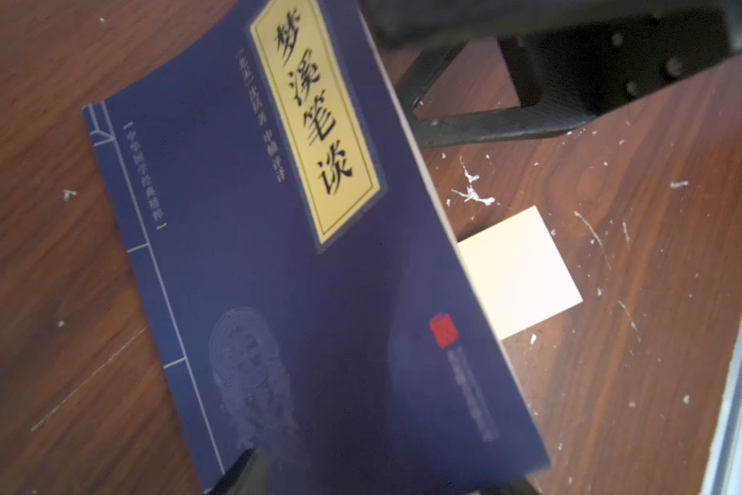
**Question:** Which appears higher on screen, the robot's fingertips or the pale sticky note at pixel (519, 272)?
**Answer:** The pale sticky note at pixel (519, 272)

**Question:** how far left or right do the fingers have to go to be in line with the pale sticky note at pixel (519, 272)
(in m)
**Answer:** Right 0.082 metres

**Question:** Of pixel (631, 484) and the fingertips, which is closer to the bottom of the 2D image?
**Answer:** Pixel (631, 484)

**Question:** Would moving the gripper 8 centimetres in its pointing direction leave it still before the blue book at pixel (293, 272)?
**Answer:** No

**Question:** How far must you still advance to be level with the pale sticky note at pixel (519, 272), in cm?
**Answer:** 9.7 centimetres

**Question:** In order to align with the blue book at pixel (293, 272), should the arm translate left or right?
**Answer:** Left

